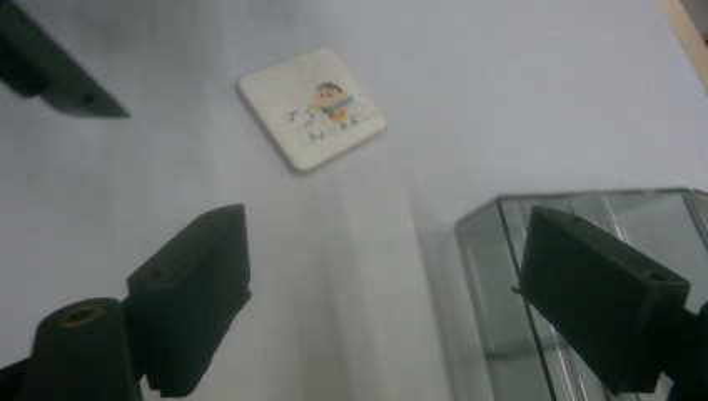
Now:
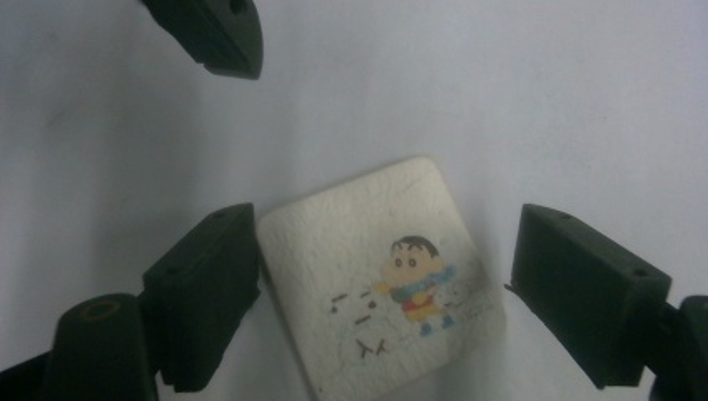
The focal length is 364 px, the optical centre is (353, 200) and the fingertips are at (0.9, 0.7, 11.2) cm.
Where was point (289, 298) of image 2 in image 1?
[264, 114]
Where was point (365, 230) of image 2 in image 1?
[301, 81]
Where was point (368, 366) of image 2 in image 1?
[316, 144]
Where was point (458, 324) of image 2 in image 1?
[361, 123]
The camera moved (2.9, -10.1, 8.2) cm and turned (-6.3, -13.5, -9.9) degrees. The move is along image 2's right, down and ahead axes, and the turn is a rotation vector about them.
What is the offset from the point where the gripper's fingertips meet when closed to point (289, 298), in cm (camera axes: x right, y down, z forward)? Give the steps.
Match in image 1: (264, 114)
Lens distortion: small
Without the rotation = (264, 114) rotated by (6.3, 13.5, 9.9) degrees = (369, 66)
Disparity in y = 66 - 298 = -232 px
Pixels from centre = 66 - 200 = -134 px
Depth = (focal length * move down - pixels from centre * move ahead) / disparity = (364 * (-10.1) - (-134) * 8.2) / (-232) = (-3676.4 - (-1098.8)) / (-232) = -2577.6 / (-232) = 11.1 cm
Right of the camera = (x - centre x) * depth / focal length = (289 - 353) * 11.1 / 364 = -2.0 cm
Down from the camera = (y - centre y) * depth / focal length = (298 - 200) * 11.1 / 364 = 3.0 cm
Offset = (right, down, depth) - fingertips = (-2.0, 3.0, 11.1) - (0.9, 0.7, 11.2) = (-2.9, 2.3, -0.1) cm
Would the fingertips close on that exact spot? no
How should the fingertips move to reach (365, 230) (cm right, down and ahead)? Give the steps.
Match in image 1: (301, 81)
Lens distortion: small
Without the rotation = (301, 81) rotated by (6.3, 13.5, 9.9) degrees = (412, 35)
Disparity in y = 35 - 230 = -195 px
Pixels from centre = 35 - 200 = -165 px
Depth = (focal length * move down - pixels from centre * move ahead) / disparity = (364 * (-10.1) - (-165) * 8.2) / (-195) = (-3676.4 - (-1353)) / (-195) = -2323.4 / (-195) = 11.9 cm
Right of the camera = (x - centre x) * depth / focal length = (365 - 353) * 11.9 / 364 = 0.4 cm
Down from the camera = (y - centre y) * depth / focal length = (230 - 200) * 11.9 / 364 = 1.0 cm
Offset = (right, down, depth) - fingertips = (0.4, 1.0, 11.9) - (0.9, 0.7, 11.2) = (-0.5, 0.3, 0.7) cm
Would the fingertips close on that exact spot? maybe
